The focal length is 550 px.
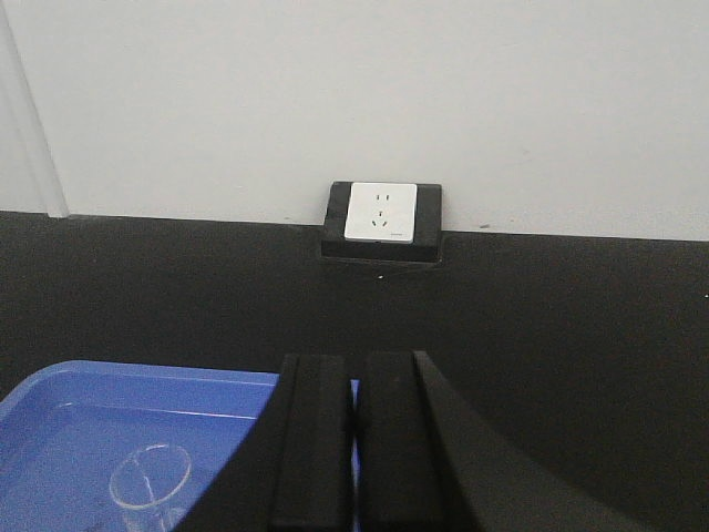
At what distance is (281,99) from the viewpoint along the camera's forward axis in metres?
0.699

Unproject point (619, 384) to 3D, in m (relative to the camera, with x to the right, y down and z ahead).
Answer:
(0.227, 0.118, 0.473)

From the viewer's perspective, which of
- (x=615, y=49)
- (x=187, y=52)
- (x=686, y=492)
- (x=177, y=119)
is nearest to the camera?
(x=686, y=492)

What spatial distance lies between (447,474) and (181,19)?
710 millimetres

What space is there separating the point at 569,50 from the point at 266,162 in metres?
0.395

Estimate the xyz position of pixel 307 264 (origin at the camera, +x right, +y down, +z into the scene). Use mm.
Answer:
(-57, 22, 676)

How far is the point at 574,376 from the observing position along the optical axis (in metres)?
0.484

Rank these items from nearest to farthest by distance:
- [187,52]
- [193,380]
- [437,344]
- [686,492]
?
[686,492]
[193,380]
[437,344]
[187,52]

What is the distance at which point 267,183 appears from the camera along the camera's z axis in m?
0.759

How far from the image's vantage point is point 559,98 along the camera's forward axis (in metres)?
0.642

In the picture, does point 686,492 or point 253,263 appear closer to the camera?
point 686,492

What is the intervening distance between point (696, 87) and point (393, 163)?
1.145 feet

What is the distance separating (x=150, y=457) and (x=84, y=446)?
0.098 metres

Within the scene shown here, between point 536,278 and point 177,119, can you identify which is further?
point 177,119

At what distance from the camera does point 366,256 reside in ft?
2.227

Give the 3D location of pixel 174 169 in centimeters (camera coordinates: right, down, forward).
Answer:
(-25.2, -11.0, 77.4)

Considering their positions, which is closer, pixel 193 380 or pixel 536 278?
pixel 193 380

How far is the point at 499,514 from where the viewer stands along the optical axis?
0.063 m

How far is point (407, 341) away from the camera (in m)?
0.535

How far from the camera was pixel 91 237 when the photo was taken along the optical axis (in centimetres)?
76.5

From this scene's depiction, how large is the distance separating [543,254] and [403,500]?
2.111 ft

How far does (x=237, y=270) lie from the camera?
0.667m

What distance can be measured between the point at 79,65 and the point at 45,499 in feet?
1.811
